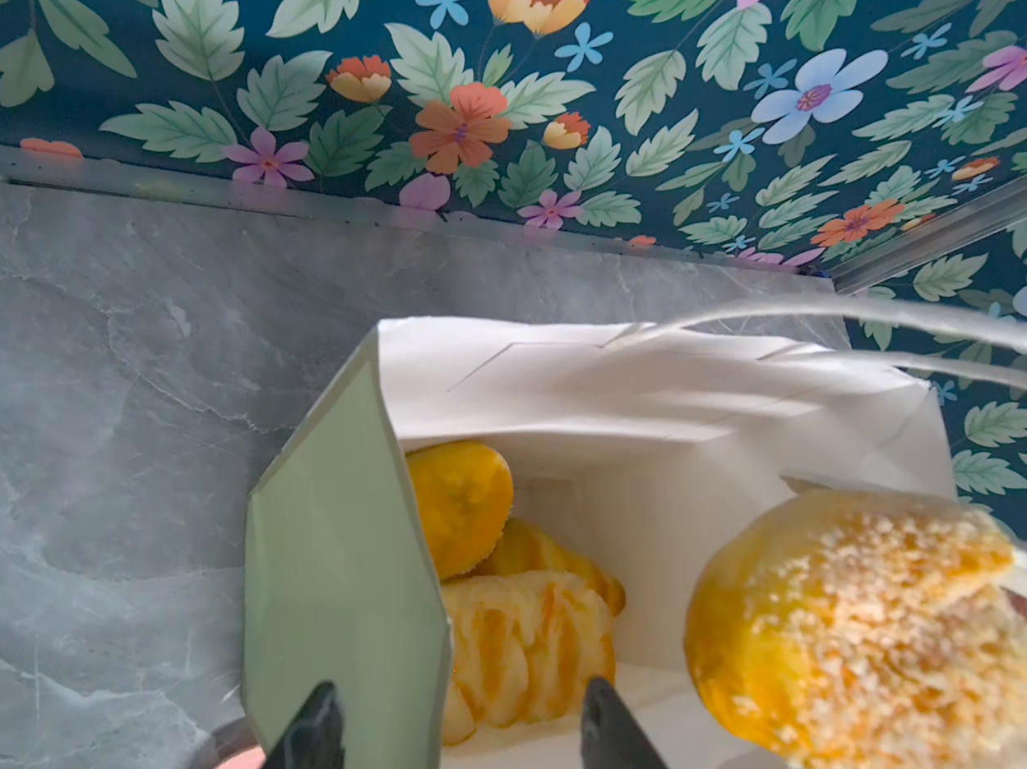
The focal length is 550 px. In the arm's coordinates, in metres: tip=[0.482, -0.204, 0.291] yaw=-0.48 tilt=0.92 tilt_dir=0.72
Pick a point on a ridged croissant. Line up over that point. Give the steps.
Ridged croissant: at (525, 647)
Spot straight below the gripper: (452, 712)
Gap right in the image: about 0.098 m
Gap up in the image: about 0.004 m
Image right, in the arm's axes = (cos(yaw), sin(yaw)) = (cos(-0.48), sin(-0.48)) = (0.887, -0.462)
Image up, in the arm's axes = (-sin(yaw), cos(yaw)) = (0.462, 0.887)
Move = gap right * image right + gap up * image up = 0.098 * (0.887, -0.462) + 0.004 * (0.462, 0.887) = (0.089, -0.042) m
Target = tip + move = (0.482, -0.204) + (0.089, -0.042) = (0.571, -0.246) m
Distance to move = sqrt(0.089^2 + (-0.042)^2) = 0.098 m
Lined up before the move (within 0.02 m)? 0.098 >= 0.02, so no
